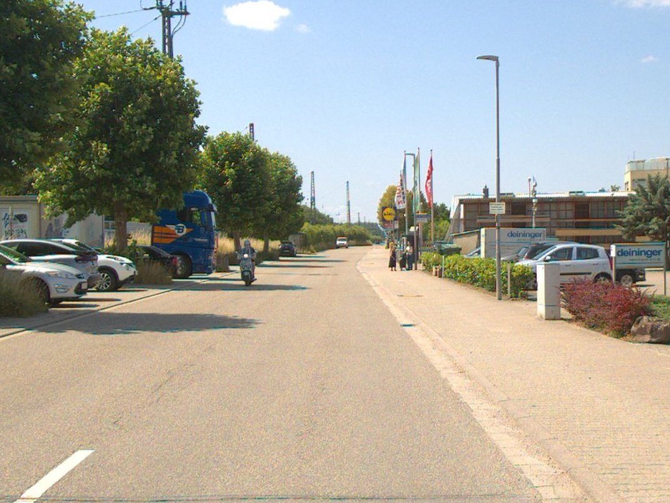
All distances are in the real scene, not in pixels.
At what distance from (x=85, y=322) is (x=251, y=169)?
2019 inches

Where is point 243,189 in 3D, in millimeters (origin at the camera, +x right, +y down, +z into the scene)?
(-6431, -4164, 71863)

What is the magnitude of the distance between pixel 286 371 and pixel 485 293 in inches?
760

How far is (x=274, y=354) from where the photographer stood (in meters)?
14.1

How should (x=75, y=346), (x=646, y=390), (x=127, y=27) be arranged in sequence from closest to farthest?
(x=646, y=390), (x=75, y=346), (x=127, y=27)

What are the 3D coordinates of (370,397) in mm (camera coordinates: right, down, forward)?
(360, 1395, 10114)

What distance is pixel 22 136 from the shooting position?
1972 cm

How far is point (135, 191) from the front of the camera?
37.9 meters

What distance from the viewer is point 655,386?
10.5 meters

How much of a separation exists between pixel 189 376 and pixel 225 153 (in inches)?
2375

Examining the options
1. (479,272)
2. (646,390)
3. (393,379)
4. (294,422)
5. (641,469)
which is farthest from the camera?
(479,272)

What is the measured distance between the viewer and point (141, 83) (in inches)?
1417

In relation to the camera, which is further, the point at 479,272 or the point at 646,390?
the point at 479,272

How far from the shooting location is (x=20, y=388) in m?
10.9

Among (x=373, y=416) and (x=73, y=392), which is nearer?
(x=373, y=416)

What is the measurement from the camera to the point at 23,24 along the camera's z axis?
1965 centimetres

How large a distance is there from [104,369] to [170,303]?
14.5 metres

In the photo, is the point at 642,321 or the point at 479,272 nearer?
the point at 642,321

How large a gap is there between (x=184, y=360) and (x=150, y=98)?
23.5 m

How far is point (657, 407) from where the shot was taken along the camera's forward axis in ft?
29.9

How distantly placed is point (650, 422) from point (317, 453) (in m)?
2.91

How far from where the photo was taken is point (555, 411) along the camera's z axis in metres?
8.90

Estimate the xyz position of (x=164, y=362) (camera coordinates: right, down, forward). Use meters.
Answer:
(-2.20, 1.37, 13.22)
